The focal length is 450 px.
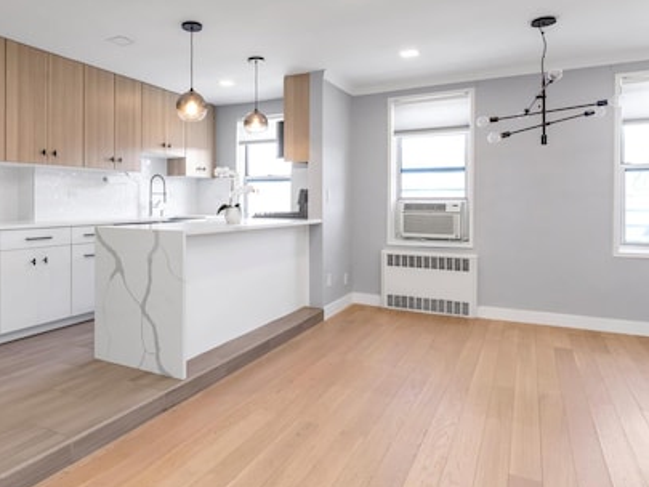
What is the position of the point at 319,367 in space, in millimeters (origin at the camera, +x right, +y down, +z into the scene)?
(-62, 962, 3661)

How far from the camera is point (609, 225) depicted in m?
4.87

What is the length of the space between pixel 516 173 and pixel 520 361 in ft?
6.90

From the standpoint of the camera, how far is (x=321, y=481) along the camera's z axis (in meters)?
2.21

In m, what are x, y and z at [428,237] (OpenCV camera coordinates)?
(1.18, -0.09, 5.52)

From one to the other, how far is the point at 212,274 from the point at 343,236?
2.45 metres

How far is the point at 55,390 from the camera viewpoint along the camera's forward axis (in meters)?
2.72

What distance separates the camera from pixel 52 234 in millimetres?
3852

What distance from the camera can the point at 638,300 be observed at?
488cm

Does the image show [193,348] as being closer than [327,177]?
Yes

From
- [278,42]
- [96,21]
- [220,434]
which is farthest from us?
[278,42]

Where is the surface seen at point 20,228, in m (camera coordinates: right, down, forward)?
(-2.59, -0.13, 3.54)

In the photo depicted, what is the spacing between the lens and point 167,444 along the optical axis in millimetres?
2414

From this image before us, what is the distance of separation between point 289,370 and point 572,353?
2488 mm

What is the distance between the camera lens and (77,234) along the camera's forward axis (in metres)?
4.10

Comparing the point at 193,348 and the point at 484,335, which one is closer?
the point at 193,348

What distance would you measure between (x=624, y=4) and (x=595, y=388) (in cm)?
276

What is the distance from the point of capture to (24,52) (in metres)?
3.67

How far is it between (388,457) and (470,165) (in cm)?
371

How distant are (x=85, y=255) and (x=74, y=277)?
0.24 m

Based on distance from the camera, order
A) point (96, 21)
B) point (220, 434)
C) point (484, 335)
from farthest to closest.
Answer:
point (484, 335) > point (96, 21) > point (220, 434)

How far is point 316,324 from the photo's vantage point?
4.82 meters

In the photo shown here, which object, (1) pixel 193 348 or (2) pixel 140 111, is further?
(2) pixel 140 111
